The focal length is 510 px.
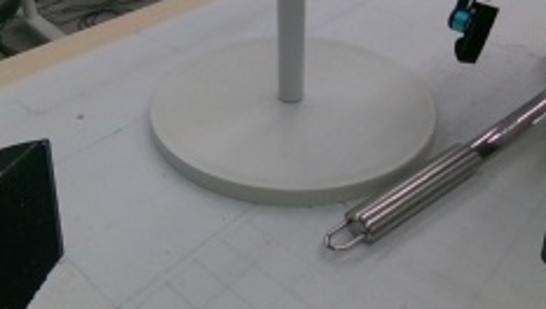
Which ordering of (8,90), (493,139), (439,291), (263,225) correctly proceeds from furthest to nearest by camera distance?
1. (8,90)
2. (493,139)
3. (263,225)
4. (439,291)

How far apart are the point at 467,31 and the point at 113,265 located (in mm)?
268

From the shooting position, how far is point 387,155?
32.6 cm

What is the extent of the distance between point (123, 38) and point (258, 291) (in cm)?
32.9

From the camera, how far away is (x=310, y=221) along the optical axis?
11.67 inches

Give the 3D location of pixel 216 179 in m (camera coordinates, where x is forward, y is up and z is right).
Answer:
(0.310, -0.015, -0.034)

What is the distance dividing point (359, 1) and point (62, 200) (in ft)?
1.290

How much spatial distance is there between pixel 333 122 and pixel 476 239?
0.120 metres

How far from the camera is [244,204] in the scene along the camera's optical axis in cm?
30.8

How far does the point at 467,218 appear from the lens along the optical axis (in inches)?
11.73

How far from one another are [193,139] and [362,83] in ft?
0.471

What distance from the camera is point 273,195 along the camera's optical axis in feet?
0.993

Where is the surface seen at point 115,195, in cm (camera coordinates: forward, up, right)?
(31.3, -2.5, -9.8)

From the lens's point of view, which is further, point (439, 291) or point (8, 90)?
point (8, 90)

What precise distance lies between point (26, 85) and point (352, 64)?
275 millimetres

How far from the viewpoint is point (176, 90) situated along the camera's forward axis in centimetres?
38.8

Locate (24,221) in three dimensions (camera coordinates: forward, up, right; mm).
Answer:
(80, -11, -40)

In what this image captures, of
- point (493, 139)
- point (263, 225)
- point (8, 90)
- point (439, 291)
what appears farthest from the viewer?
point (8, 90)

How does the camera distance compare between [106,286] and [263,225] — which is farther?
[263,225]

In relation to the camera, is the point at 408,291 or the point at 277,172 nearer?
the point at 408,291

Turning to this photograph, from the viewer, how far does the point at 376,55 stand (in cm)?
43.5

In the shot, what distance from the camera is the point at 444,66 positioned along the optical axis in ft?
1.448

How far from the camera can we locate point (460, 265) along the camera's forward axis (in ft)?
0.892
